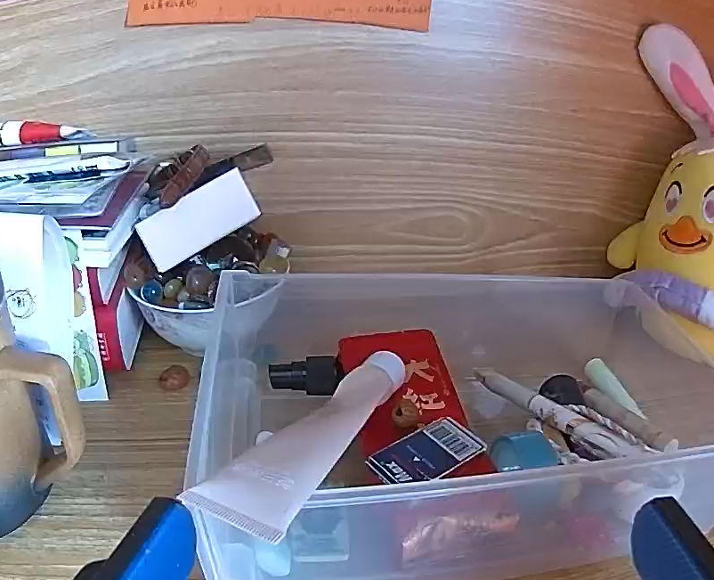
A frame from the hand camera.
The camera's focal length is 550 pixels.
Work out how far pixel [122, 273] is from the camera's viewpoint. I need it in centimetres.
approximately 32.3 centimetres

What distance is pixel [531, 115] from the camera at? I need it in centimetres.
approximately 39.4 centimetres

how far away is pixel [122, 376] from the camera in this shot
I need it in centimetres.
approximately 33.1 centimetres

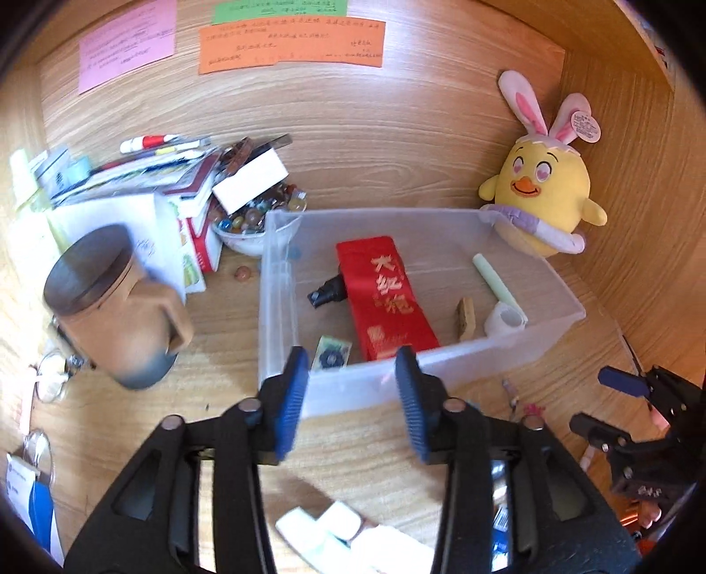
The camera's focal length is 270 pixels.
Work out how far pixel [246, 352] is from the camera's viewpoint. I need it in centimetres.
approximately 21.4 centimetres

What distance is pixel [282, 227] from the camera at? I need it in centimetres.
approximately 23.9 centimetres

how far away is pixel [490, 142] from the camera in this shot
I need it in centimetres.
approximately 33.6 centimetres

